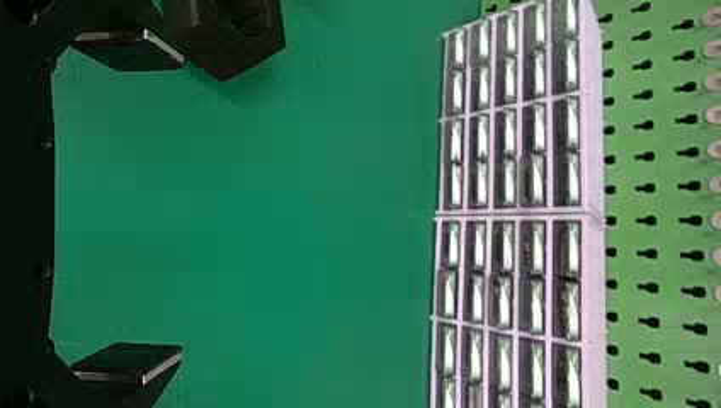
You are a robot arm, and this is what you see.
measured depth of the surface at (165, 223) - 287mm
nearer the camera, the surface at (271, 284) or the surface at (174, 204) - The surface at (174, 204)
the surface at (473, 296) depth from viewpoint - 550mm
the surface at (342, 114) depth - 451mm
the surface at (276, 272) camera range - 367mm
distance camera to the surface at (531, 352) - 494mm
